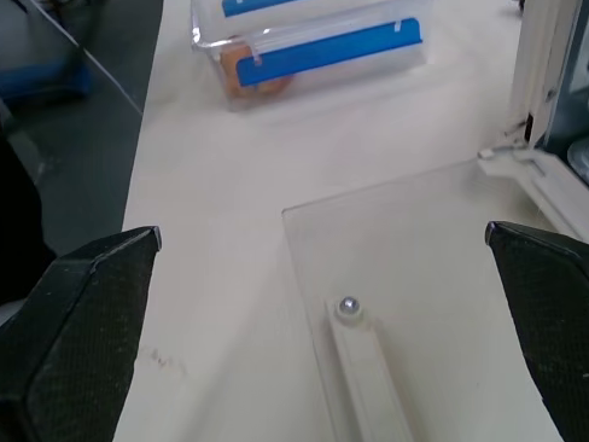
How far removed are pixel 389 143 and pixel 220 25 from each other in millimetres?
237

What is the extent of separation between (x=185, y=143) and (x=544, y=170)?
26.4 centimetres

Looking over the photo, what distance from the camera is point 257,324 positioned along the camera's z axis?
256mm

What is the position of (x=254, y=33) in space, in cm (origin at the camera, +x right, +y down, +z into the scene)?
(-3.1, -14.4, 35.8)

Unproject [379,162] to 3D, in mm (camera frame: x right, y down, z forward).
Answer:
(58, -41, 326)

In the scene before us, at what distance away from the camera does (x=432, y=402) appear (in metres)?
0.209

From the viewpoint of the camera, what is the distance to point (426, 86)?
1.253ft

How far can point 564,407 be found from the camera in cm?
7.5

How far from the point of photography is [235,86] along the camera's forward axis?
15.54 inches

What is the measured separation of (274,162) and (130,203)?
0.351ft

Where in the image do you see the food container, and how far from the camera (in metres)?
(314,19), 0.355 metres

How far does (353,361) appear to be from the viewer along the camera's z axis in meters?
0.224

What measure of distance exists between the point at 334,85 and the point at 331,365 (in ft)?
0.843

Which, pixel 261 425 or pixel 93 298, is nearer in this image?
pixel 93 298

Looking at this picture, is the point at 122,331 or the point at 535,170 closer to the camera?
the point at 122,331

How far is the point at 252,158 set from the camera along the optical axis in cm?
35.7

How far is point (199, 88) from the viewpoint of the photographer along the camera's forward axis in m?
0.442
